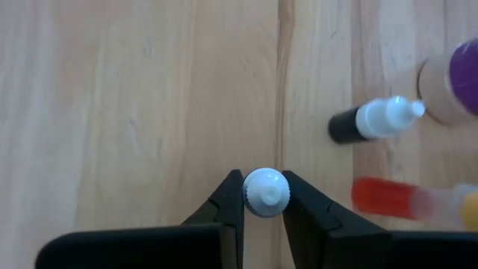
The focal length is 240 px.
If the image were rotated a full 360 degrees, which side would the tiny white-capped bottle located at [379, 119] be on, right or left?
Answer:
right
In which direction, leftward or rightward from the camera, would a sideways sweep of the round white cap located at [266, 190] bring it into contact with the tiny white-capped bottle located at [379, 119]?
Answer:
rightward
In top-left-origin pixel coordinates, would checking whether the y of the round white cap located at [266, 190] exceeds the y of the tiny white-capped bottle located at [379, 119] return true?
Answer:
yes
